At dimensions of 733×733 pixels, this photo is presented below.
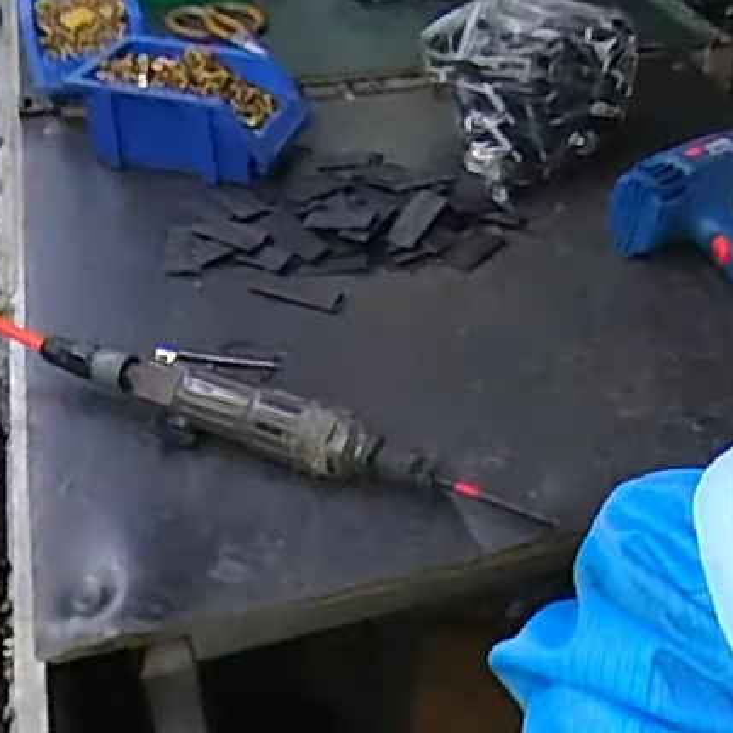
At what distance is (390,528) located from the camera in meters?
0.581

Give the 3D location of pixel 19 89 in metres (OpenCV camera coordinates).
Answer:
(-0.329, -0.264, 0.991)

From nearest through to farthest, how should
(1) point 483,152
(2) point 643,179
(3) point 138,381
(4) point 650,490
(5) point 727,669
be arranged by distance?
1. (5) point 727,669
2. (4) point 650,490
3. (3) point 138,381
4. (2) point 643,179
5. (1) point 483,152

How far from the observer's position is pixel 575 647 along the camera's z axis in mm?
344

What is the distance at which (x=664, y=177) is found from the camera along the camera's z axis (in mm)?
771

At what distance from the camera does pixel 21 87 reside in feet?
3.234

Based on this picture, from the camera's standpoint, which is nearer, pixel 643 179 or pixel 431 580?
pixel 431 580

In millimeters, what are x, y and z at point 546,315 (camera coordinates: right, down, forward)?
(133, -38, 750)

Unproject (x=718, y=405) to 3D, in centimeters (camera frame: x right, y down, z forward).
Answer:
(22.9, 2.5, 65.3)

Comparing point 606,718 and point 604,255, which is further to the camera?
point 604,255

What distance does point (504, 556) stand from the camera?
573 millimetres

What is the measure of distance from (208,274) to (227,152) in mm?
142

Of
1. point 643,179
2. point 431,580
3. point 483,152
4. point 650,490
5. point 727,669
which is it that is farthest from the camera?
point 483,152

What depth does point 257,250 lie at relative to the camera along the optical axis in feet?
2.615

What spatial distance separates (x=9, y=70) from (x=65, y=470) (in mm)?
579

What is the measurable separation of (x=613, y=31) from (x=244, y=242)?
367 mm

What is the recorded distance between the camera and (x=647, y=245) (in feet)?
2.573

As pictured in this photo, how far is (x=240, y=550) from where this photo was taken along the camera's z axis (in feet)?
1.875

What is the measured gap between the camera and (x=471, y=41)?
0.865 meters

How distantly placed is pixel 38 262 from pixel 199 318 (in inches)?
5.47

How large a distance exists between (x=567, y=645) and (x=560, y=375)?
1.205 feet

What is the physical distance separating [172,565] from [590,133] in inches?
20.97

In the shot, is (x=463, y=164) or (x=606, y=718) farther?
(x=463, y=164)
